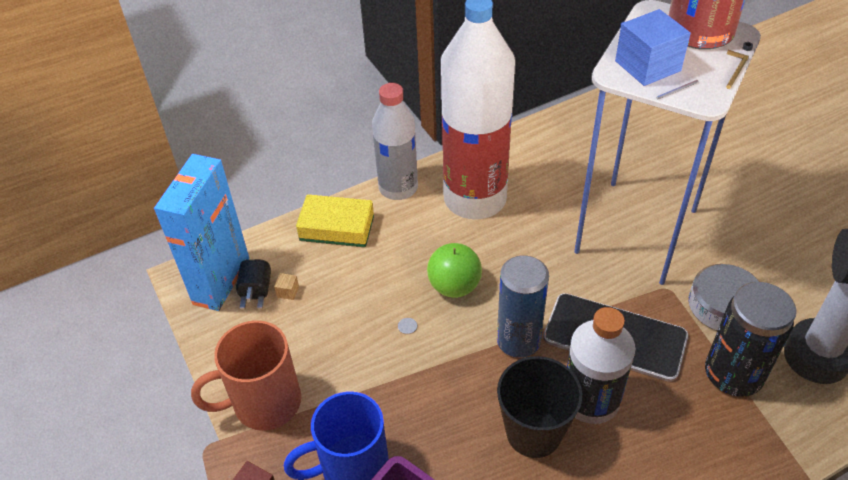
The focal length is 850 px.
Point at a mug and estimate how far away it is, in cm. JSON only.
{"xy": [252, 361], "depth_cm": 98.0}
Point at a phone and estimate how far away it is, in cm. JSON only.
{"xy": [646, 332], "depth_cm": 101.8}
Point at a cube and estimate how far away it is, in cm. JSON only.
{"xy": [286, 286], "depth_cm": 106.4}
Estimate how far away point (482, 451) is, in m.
0.93
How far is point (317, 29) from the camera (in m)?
2.60
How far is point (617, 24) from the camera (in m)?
2.26
